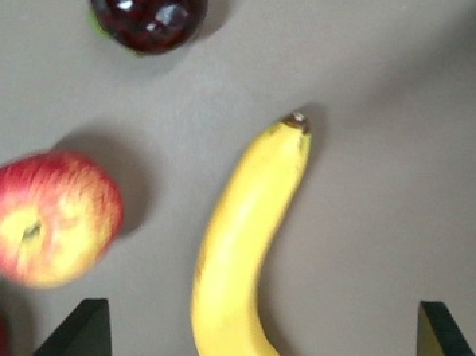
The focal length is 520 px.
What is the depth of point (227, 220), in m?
0.290
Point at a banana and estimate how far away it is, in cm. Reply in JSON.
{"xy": [245, 273], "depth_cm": 29.5}
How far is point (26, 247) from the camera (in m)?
0.274
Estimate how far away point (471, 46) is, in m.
0.297
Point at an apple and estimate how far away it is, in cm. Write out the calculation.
Pixel: (47, 216)
Edges: (19, 159), (77, 276)
Apparent span = √((77 - 19)² + (276 - 159)²) = 131 px
Real span ≈ 7.0 cm
Distance = focal length × real span / apparent span = 520 × 7.0 / 131 = 27.8 cm
